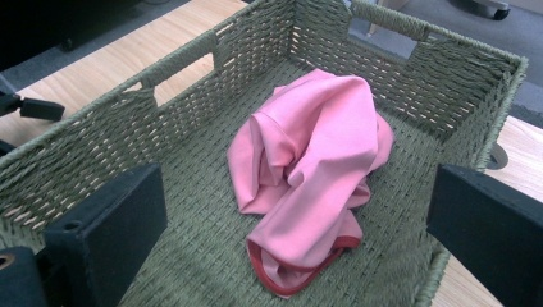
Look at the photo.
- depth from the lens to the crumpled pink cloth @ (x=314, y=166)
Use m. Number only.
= 0.211
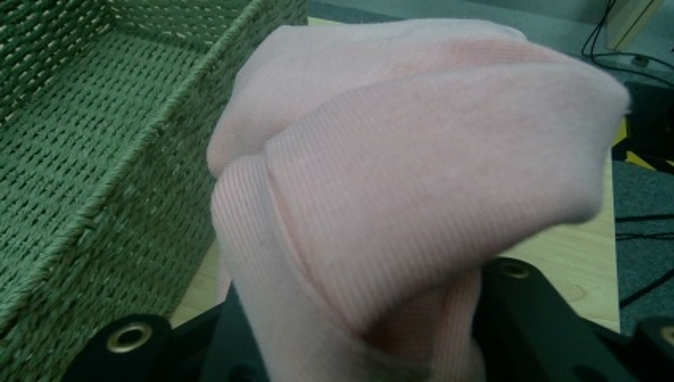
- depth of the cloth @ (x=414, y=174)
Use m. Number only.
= 0.057
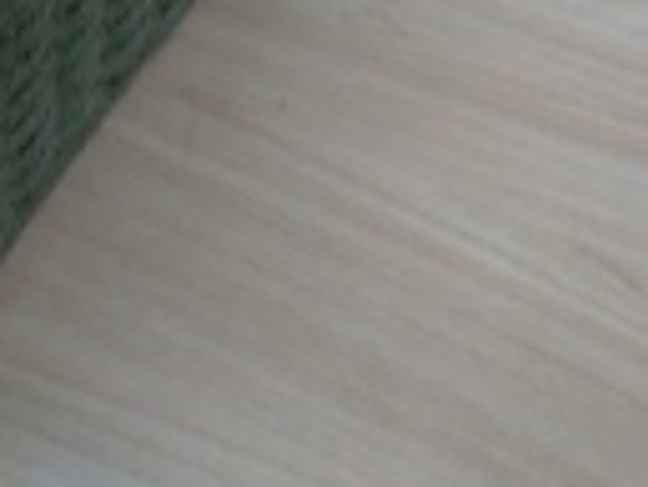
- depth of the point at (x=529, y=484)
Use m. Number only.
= 0.264
